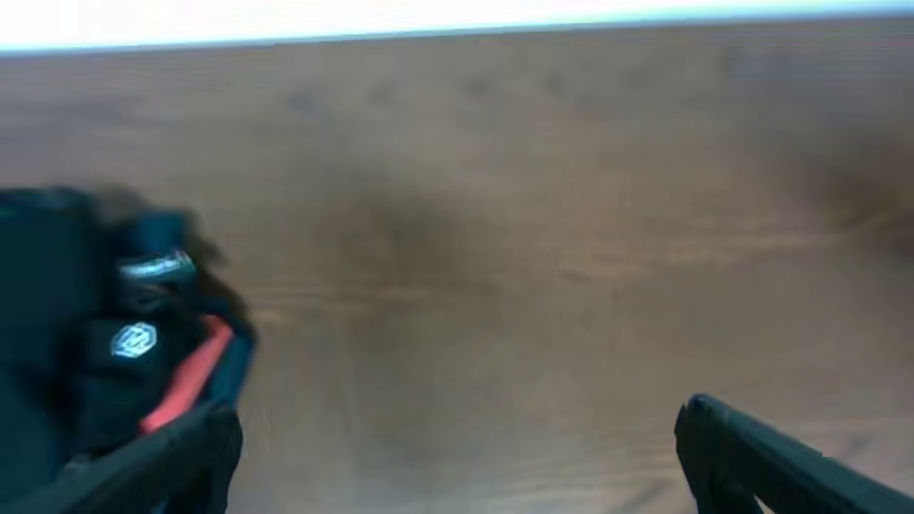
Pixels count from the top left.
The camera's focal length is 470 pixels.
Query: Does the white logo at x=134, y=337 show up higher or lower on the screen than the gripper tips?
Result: higher
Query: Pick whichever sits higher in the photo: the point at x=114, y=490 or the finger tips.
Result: the finger tips
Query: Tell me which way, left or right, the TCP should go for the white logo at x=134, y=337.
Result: left
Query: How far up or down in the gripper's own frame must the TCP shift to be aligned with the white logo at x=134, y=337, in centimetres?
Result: 9.1 down
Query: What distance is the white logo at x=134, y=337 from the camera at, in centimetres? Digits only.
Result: 27.3
